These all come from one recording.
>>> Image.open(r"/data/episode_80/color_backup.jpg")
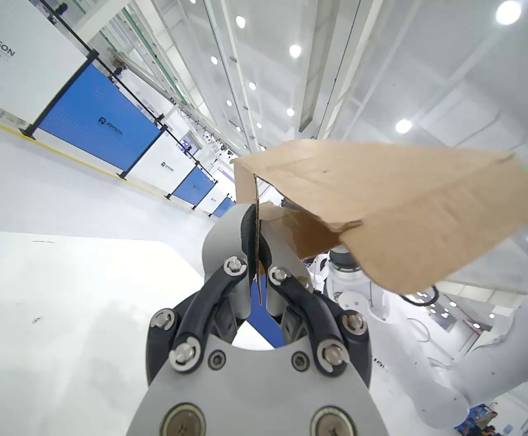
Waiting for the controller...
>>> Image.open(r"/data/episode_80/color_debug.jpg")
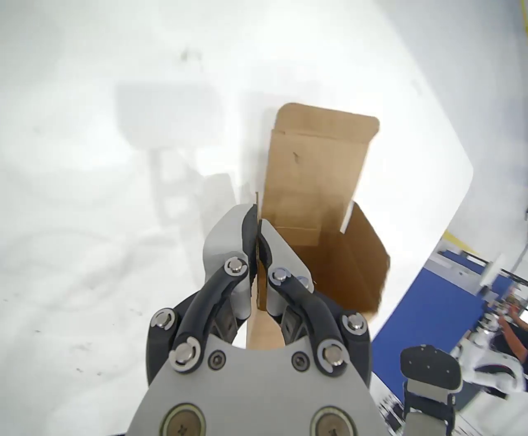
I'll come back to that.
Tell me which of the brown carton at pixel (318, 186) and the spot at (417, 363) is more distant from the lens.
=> The spot at (417, 363)
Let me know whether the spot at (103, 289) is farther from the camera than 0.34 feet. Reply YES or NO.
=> YES
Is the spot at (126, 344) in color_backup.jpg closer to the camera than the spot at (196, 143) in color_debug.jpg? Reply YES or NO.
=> NO
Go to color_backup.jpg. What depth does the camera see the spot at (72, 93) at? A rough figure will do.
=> 7 feet
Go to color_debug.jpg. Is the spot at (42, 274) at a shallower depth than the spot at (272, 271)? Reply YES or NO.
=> NO
